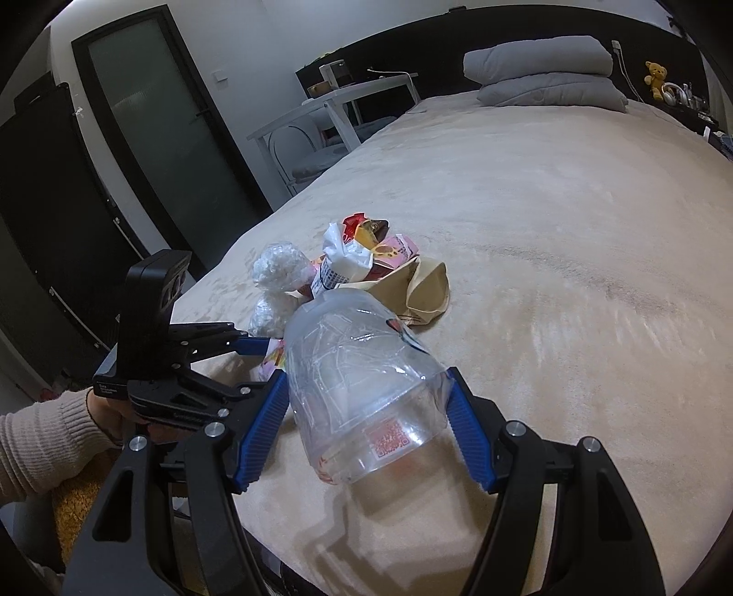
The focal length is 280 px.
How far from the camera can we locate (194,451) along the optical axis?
0.060m

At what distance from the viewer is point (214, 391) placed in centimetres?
16.0

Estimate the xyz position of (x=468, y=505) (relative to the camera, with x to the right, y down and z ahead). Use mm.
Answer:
(62, 119, 126)

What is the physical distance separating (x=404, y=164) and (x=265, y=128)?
36.50 inches

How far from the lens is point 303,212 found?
504mm

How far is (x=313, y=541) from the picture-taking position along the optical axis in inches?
5.64

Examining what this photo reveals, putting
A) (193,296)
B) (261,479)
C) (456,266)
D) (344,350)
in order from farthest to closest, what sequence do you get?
1. (193,296)
2. (456,266)
3. (261,479)
4. (344,350)

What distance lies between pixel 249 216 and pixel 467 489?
1.832 m

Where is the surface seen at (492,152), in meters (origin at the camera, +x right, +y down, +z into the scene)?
(0.247, -0.288, 0.438)

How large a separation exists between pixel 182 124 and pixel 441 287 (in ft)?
5.739

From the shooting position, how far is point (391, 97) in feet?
5.078

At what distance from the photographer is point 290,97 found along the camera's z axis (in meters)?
1.678

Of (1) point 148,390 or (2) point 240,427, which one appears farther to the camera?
(1) point 148,390

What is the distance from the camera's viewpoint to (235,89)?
130.0 cm

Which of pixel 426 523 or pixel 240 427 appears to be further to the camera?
pixel 426 523

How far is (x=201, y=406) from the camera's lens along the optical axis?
147 mm

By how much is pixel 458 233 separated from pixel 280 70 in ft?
7.349

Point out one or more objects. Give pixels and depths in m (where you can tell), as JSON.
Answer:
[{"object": "dark door", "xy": [151, 118]}, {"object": "clear plastic cup", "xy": [361, 371]}, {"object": "white side table", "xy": [338, 105], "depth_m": 0.908}]
